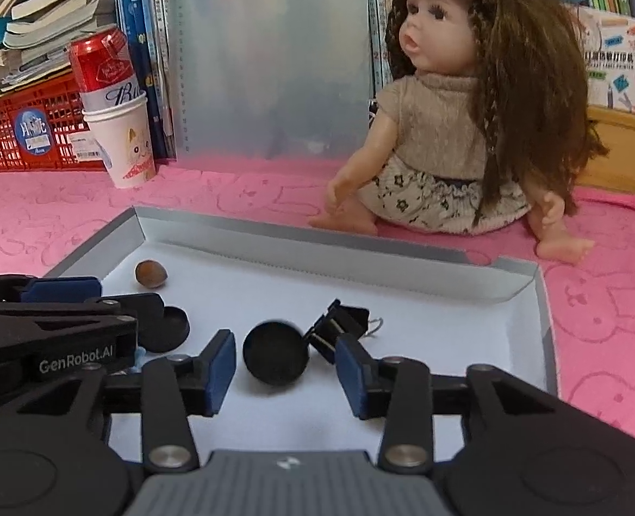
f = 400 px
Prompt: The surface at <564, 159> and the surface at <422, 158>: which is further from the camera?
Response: the surface at <422, 158>

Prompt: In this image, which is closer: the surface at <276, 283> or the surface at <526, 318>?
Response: the surface at <526, 318>

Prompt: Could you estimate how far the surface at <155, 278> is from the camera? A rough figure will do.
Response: approx. 260 millimetres

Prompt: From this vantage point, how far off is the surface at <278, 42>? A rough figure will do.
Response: approx. 368 millimetres

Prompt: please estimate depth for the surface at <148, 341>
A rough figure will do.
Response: approx. 214 millimetres

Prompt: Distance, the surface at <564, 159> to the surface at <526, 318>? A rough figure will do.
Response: approx. 126 millimetres

